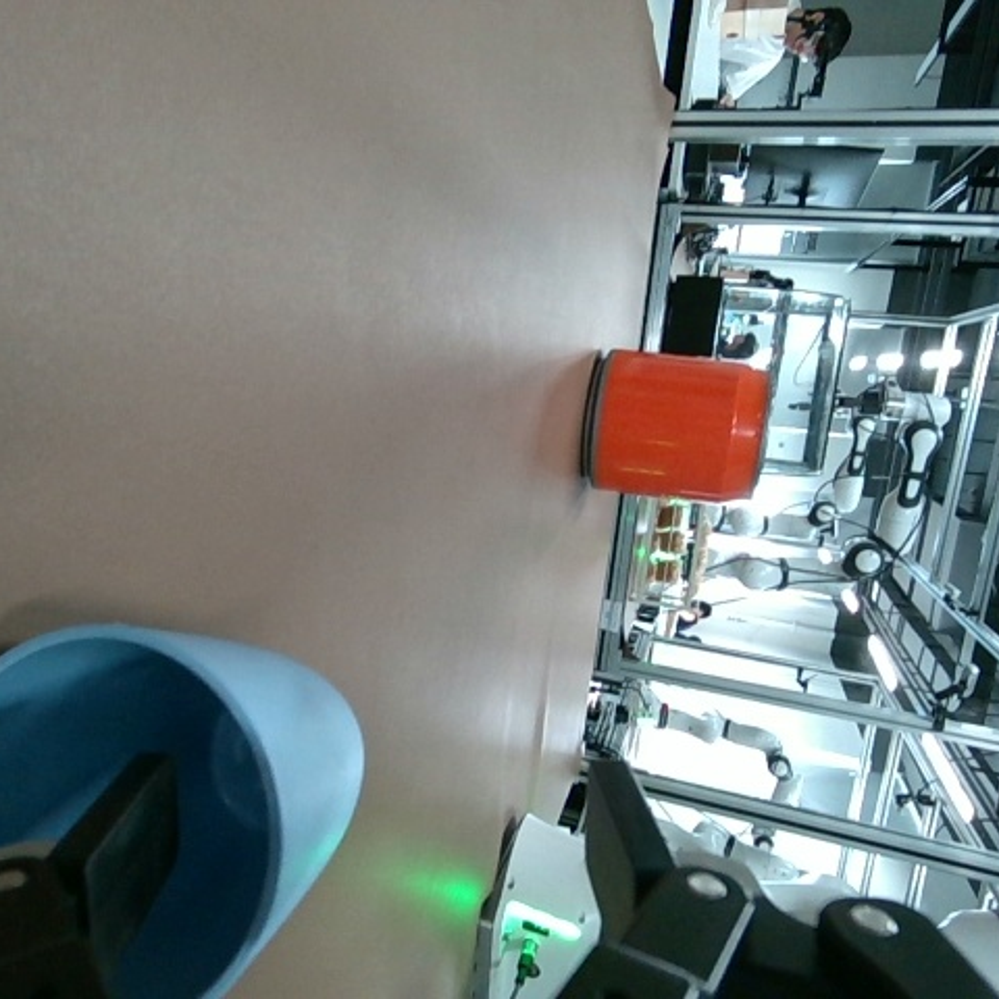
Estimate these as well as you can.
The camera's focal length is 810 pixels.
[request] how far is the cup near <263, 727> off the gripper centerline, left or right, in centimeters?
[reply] 2.2 to the left
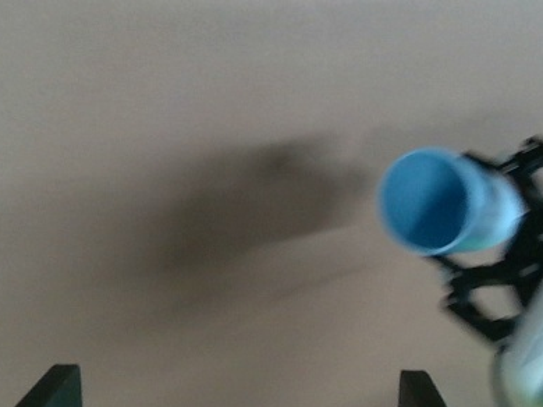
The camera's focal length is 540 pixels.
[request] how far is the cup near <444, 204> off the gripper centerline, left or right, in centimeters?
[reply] 12.2 to the right
